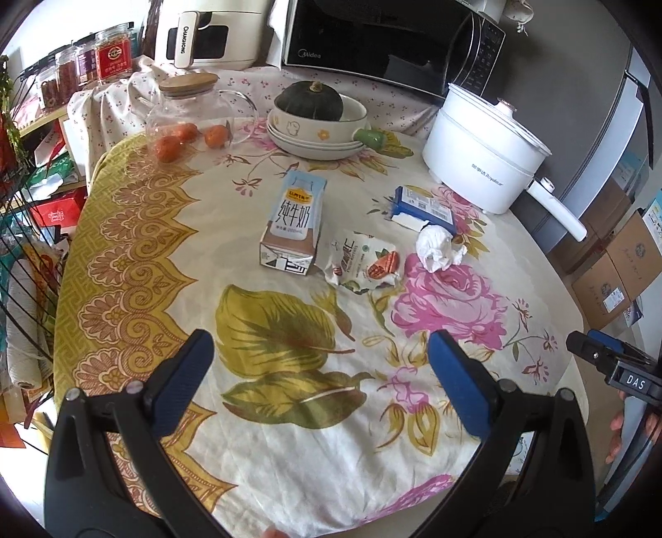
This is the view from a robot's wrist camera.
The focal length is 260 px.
[request] Figure out whether the point at <369, 456> or the milk carton at <295, 224> is nearer the camera.
[reply] Looking at the milk carton at <295, 224> and the point at <369, 456>, what sits nearer the lens is the point at <369, 456>.
[request] I need to know if the floral tablecloth at <137, 265> is closer than 5.9 inches to the camera.
[reply] No.
[request] What's the straight distance from the floral tablecloth at <137, 265> over to the milk carton at <295, 224> (inches)?
[reply] Going straight from the floral tablecloth at <137, 265> to the milk carton at <295, 224> covers 6.6 inches.
[request] What is the depth value of the point at <307, 444> (inches)?
[reply] Measured from the camera, the point at <307, 444> is 6.0 inches away.
[request] Find the distance between the point at <509, 146> and the camera. (in inches)
[reply] In camera coordinates, the point at <509, 146> has a depth of 11.1 inches.
[request] From the camera, how far is the point at <450, 154> (inches)?
[reply] In camera coordinates, the point at <450, 154> has a depth of 14.3 inches.
